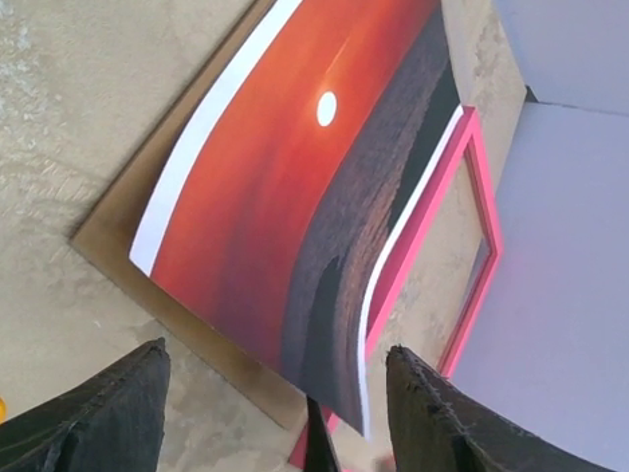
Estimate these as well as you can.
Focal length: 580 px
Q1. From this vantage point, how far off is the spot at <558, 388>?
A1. 831 mm

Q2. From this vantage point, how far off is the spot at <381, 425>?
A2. 695 mm

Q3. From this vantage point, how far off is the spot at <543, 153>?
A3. 928 mm

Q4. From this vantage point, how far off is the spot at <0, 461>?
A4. 72 mm

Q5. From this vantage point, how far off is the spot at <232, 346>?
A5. 412 mm

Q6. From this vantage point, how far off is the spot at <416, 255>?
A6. 668 mm

